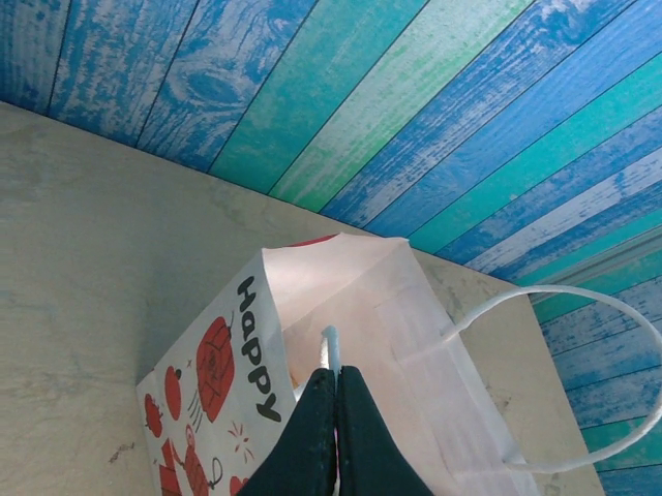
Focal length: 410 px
Prompt: What about the bag at (217, 398), within 0.3 metres of the jaw tips? Yes or no?
Response: Yes

